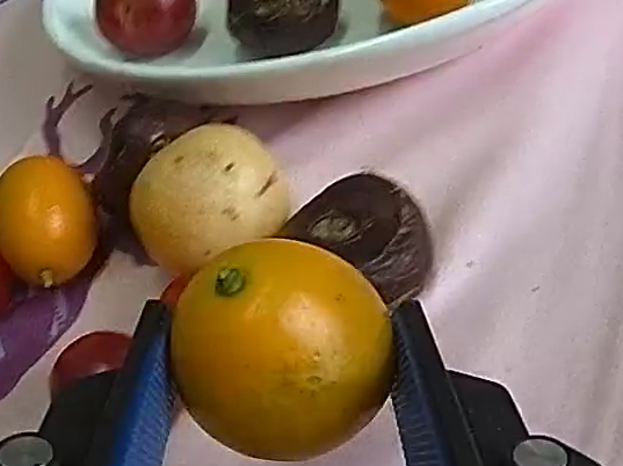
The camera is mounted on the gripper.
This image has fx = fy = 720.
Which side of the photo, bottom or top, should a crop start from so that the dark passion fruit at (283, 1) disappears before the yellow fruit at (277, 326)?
top
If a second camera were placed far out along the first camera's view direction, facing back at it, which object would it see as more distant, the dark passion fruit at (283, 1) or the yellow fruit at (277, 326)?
the yellow fruit
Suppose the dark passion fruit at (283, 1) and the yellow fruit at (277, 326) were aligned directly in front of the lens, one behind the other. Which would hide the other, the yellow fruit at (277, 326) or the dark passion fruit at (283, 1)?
the yellow fruit
